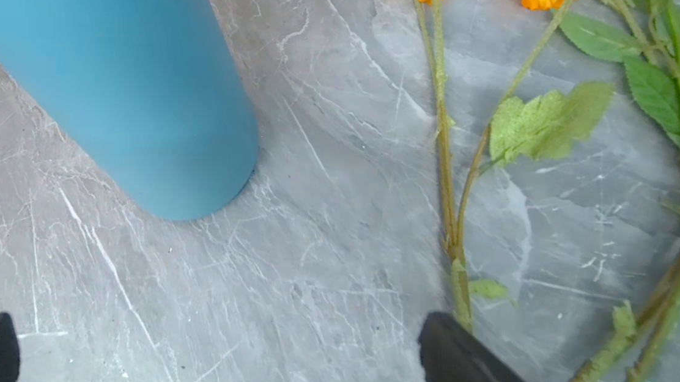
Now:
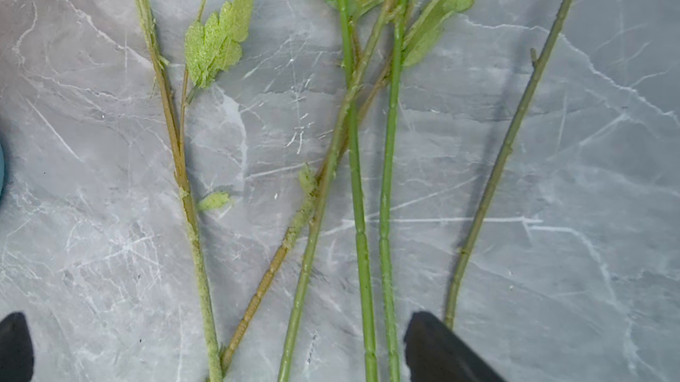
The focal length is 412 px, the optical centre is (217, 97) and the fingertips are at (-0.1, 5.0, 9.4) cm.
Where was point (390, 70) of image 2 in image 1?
out of view
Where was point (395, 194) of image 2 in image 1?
out of view
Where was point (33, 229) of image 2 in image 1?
[267, 226]
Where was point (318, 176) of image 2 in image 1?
[637, 321]
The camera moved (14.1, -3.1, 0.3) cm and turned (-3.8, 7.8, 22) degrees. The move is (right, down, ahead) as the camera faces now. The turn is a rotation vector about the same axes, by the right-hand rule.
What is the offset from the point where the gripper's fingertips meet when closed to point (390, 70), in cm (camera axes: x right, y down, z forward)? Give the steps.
In image 1: out of view, so can't triangulate
Depth ≈ 24.5 cm
Right of the camera = (x - centre x) × depth / focal length = (390 - 217) × 24.5 / 412 = 10.3 cm
Down from the camera = (y - centre y) × depth / focal length = (70 - 97) × 24.5 / 412 = -1.6 cm
Offset = (right, down, depth) - fingertips = (10.3, -1.6, 24.5) - (-0.1, 5.0, 9.4) = (10.4, -6.6, 15.1) cm
Between the fingers? no
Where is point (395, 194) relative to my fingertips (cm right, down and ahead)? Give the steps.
In image 1: out of view, so can't triangulate
Depth ≈ 23.2 cm
Right of the camera ≈ 10.0 cm
Down from the camera ≈ 5.1 cm
Offset = (right, down, depth) - fingertips = (10.0, 5.1, 23.2) - (-0.1, 5.0, 9.4) = (10.1, 0.1, 13.8) cm
Between the fingers? no
